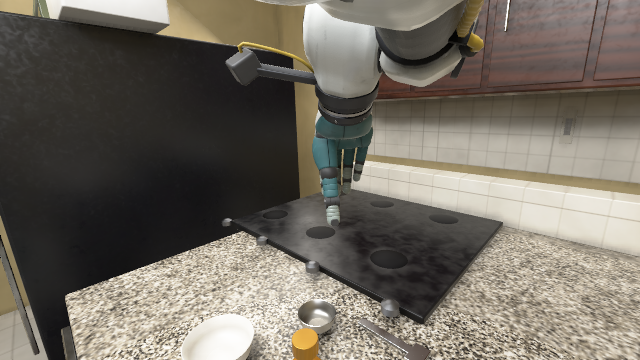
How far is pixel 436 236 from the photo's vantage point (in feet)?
3.473

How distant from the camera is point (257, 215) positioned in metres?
1.326

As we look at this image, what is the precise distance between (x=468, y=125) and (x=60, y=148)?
8.223 ft

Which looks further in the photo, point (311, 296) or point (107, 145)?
point (107, 145)

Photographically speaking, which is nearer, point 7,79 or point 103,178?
point 7,79

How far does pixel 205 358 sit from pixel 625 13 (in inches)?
71.74

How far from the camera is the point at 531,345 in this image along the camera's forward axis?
23.43 inches

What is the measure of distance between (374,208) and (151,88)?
144.8cm

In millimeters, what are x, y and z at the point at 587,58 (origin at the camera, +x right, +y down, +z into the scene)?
(1143, -519, 1198)

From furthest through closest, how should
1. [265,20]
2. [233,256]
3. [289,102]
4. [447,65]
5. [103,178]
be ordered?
[265,20] > [289,102] > [103,178] > [233,256] > [447,65]

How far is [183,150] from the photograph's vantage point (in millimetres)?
1820

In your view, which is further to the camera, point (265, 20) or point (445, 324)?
point (265, 20)

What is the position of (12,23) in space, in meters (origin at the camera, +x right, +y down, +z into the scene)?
(-1.347, -0.686, 1.228)

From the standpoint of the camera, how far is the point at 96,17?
4.349 ft

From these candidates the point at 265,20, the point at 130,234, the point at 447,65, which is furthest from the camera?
the point at 265,20

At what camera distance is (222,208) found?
2.080 metres

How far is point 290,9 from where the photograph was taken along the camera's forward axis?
3144mm

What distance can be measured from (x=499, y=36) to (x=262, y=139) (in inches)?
64.51

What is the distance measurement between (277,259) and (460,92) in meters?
1.348

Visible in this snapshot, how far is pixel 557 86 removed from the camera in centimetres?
128.2

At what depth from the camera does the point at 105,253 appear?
1.601m

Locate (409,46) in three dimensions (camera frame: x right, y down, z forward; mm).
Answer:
(46, -69, 145)

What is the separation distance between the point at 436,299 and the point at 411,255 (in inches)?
8.69
